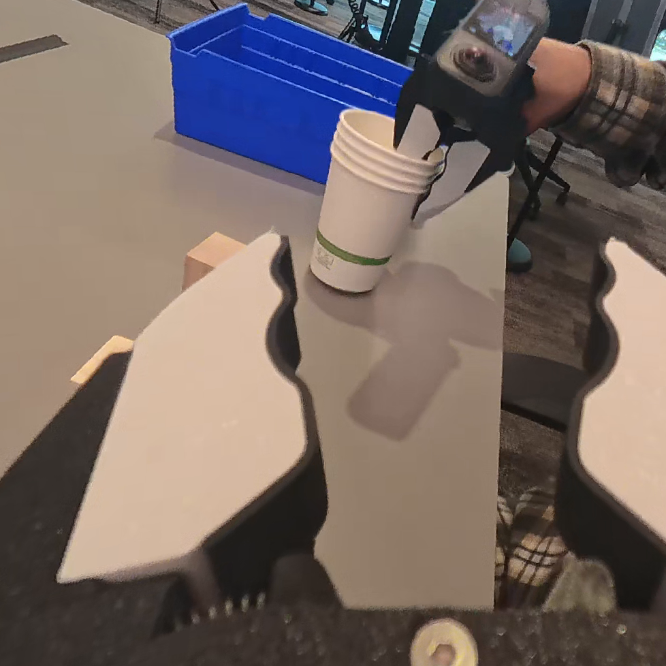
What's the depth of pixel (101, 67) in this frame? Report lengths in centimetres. ~69.4 cm.
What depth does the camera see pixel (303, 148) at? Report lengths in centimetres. ~59.2 cm.
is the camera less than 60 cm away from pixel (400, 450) Yes.
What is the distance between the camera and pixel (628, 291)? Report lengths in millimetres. ~95 mm.
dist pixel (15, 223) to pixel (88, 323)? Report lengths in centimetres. ~12.1 cm.
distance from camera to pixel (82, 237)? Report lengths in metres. ~0.470 m.
